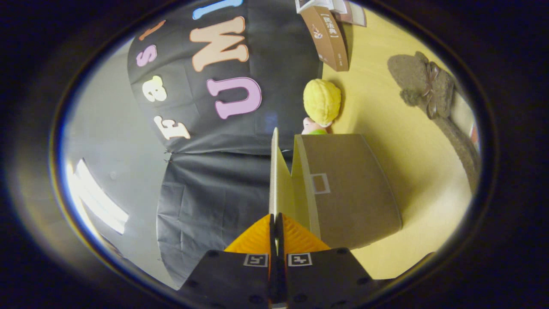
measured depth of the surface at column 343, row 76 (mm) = 319
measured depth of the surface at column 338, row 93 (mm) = 351
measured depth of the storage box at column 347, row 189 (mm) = 198
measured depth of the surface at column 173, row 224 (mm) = 746
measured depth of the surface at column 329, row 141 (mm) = 273
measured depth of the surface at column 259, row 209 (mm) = 810
